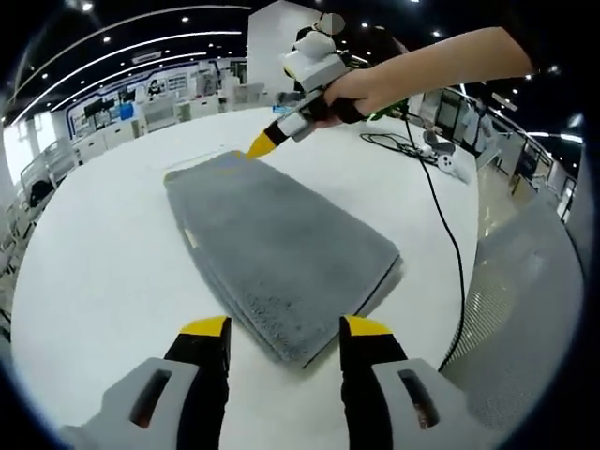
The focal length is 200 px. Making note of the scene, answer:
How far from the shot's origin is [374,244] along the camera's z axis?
211 millimetres

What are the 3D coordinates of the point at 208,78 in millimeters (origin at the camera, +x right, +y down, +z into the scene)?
(-1443, -2536, 2421)

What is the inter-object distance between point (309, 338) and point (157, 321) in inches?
5.56

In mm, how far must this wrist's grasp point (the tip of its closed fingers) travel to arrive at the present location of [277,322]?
31

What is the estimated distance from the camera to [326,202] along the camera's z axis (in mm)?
273

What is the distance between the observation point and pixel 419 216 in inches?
11.58

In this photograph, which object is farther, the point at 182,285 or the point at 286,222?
the point at 286,222

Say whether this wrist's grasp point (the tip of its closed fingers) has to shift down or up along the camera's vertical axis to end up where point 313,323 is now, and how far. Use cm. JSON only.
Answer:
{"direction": "down", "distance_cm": 2.4}

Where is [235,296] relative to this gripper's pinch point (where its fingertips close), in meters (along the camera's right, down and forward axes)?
(-0.048, 0.009, 0.036)

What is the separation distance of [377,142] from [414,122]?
9.271ft

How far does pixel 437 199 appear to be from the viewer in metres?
0.351

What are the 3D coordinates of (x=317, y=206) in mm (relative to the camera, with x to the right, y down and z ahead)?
(31, -29, 265)

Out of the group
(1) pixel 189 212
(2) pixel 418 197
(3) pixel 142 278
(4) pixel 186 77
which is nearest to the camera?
(3) pixel 142 278

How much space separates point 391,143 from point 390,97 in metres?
0.531

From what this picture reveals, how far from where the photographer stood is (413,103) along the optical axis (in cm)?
416.8

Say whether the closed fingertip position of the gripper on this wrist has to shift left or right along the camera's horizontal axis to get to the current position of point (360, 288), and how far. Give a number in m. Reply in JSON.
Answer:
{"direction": "right", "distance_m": 0.063}

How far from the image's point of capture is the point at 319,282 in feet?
0.569

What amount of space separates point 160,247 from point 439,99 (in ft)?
23.962

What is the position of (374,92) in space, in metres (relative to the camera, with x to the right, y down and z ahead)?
(0.097, -0.163, 0.184)

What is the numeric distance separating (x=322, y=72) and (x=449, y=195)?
1.360 ft

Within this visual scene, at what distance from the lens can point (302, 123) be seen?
22.3cm

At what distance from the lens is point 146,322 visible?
13.7 centimetres

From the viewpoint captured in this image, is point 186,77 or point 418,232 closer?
point 418,232

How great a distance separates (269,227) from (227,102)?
289.2 centimetres

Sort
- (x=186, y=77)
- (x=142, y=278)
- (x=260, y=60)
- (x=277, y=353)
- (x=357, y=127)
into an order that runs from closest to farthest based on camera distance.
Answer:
(x=277, y=353) → (x=142, y=278) → (x=357, y=127) → (x=260, y=60) → (x=186, y=77)

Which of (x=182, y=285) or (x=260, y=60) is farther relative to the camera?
(x=260, y=60)

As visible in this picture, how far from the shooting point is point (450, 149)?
1.841 ft
